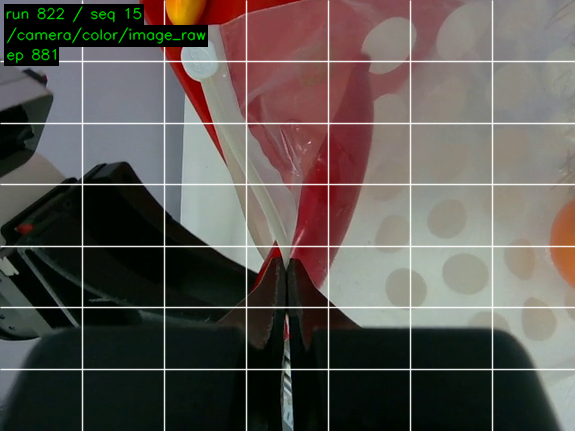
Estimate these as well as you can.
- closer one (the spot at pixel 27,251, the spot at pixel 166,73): the spot at pixel 27,251
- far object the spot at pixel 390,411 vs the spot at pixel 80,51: the spot at pixel 80,51
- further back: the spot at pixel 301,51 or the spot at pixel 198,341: the spot at pixel 301,51
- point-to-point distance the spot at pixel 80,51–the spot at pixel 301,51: 506 millimetres
